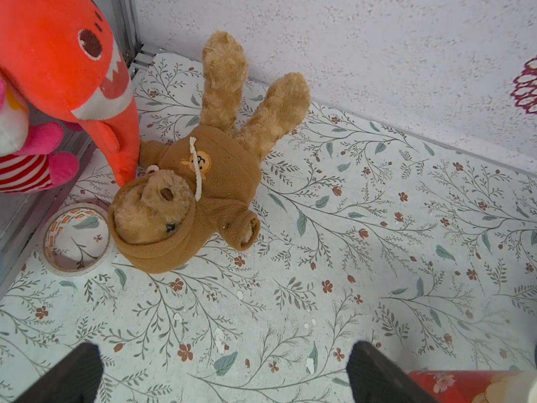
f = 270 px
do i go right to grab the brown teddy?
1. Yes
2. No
2. No
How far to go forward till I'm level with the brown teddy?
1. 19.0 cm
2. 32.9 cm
1. 19.0 cm
